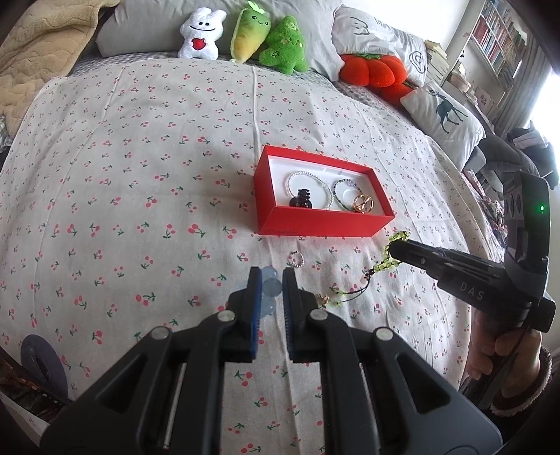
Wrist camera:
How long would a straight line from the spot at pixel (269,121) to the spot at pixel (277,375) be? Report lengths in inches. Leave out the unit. 15.1
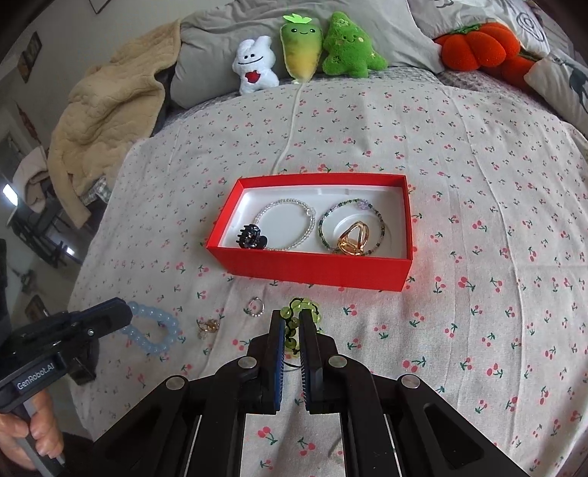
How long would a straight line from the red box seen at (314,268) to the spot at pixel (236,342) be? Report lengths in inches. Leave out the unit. 4.0
